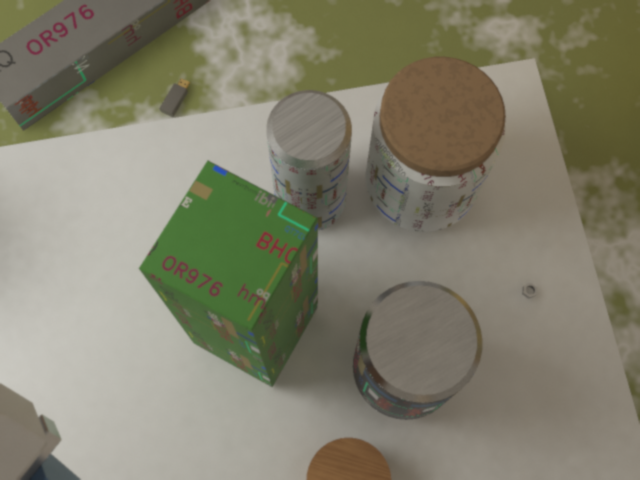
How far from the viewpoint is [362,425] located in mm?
616

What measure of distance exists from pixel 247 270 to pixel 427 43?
1.130ft

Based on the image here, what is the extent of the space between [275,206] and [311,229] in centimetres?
2.2

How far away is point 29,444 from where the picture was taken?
26.8 cm

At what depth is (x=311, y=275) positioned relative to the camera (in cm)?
52.5

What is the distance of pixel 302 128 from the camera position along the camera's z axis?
537mm

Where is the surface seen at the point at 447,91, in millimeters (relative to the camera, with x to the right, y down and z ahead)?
(81, -95, 558)

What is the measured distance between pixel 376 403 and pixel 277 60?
28.7 cm

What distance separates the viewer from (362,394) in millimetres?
610

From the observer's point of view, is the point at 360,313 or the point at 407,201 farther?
the point at 360,313

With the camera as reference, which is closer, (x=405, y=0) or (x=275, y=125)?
(x=275, y=125)

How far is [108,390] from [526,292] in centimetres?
30.9

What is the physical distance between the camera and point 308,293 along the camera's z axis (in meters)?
0.553

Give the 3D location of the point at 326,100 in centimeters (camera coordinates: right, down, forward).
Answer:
(0.4, -8.6, 54.2)

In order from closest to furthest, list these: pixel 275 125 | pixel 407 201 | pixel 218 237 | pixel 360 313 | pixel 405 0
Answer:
pixel 218 237 < pixel 275 125 < pixel 407 201 < pixel 360 313 < pixel 405 0

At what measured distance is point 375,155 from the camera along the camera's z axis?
58.7cm

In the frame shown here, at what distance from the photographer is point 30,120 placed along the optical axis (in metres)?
0.677
